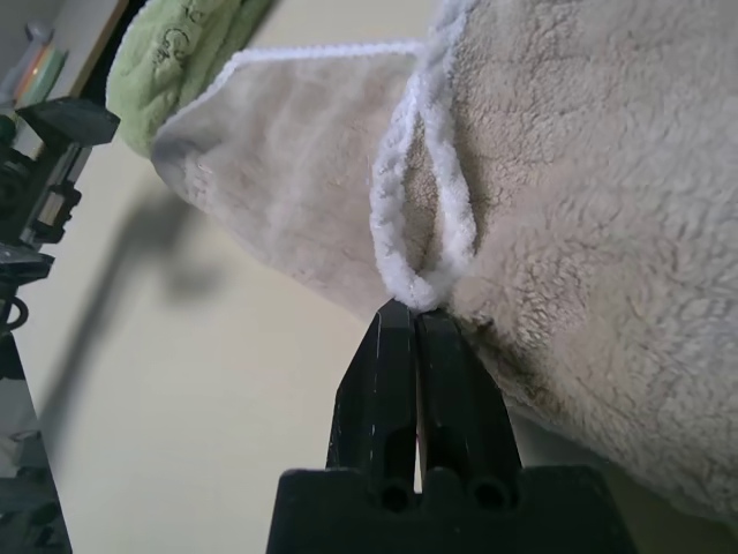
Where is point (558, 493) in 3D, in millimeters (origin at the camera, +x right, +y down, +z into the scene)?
(28, 31, 65)

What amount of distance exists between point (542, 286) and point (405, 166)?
0.065 m

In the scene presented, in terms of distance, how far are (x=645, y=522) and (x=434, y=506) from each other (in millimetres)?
72

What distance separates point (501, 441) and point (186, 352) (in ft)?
0.713

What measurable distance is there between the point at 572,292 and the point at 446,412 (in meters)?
0.049

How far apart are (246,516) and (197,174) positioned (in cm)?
16.6

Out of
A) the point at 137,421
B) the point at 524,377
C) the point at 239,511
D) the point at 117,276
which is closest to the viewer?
the point at 524,377

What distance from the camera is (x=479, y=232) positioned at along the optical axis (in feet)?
0.445

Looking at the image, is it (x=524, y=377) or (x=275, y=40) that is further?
(x=275, y=40)

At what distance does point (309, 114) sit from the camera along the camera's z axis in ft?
0.671

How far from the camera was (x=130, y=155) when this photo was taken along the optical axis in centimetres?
47.5

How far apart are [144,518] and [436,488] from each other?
21.7 cm

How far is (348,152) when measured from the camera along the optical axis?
0.187 meters

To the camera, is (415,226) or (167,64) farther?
(167,64)

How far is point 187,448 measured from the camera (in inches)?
8.74

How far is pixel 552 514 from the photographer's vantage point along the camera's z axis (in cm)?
6.2

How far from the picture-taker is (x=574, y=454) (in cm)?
11.1

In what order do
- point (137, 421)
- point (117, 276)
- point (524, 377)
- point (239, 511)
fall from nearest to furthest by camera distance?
point (524, 377) → point (239, 511) → point (137, 421) → point (117, 276)

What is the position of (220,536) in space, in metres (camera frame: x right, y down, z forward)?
(-0.058, 0.105, 0.185)

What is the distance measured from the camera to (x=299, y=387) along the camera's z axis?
7.41 inches

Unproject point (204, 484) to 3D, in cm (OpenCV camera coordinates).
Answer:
(-7.1, 9.2, 20.4)

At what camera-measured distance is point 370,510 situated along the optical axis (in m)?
0.060
